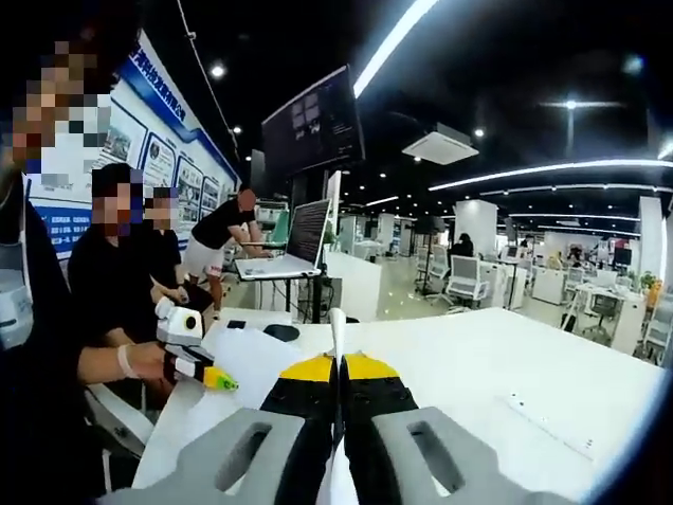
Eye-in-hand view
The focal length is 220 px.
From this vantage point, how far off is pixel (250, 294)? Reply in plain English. That's 3.27m.
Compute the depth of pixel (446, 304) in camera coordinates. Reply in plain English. 3.41m.
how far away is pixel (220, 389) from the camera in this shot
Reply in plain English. Around 0.23m.
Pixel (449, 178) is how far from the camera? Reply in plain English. I'd say 4.50m.
